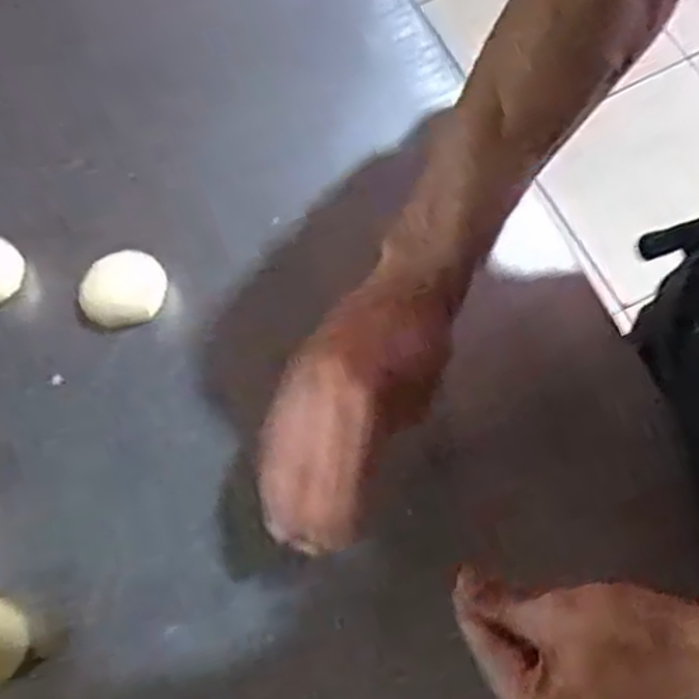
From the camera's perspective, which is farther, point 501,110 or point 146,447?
point 146,447

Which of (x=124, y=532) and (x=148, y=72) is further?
(x=148, y=72)

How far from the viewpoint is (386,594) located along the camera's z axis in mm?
527

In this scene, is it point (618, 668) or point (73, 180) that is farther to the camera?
point (73, 180)

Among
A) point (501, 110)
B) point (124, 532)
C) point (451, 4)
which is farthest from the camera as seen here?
point (451, 4)

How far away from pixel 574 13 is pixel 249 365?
0.32m

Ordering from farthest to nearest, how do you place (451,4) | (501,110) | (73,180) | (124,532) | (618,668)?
(451,4), (73,180), (124,532), (501,110), (618,668)

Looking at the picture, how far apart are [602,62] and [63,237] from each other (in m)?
0.41

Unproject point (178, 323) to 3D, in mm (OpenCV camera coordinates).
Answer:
(-114, -19, 642)

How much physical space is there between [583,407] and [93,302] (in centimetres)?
33.7

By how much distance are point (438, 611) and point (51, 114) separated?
1.527 ft

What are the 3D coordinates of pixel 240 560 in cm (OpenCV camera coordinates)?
(-5.9, 12.3, 53.7)

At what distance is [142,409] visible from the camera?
624 millimetres

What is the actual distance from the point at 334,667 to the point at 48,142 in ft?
1.42

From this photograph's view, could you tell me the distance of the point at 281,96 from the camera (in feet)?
2.31

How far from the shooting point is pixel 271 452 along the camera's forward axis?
46.8 centimetres

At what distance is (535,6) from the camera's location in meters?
0.42

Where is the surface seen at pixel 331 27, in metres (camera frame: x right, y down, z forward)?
(-0.011, -0.259, 0.713)

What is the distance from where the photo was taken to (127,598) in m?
0.57

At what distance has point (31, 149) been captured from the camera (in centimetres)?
68.6

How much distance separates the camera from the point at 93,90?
71.3 centimetres

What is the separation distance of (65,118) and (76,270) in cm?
12.3

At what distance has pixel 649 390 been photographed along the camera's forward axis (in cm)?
53.1
